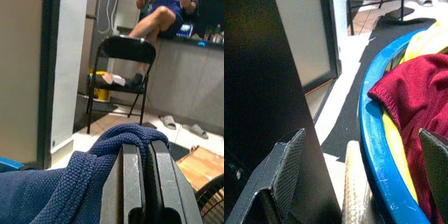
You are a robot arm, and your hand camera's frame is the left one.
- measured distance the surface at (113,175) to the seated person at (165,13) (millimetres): 1702
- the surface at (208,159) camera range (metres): 1.02
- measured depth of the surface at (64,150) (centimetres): 123
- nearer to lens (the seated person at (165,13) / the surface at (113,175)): surface at (113,175)
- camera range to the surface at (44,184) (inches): 5
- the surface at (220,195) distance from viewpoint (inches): 12
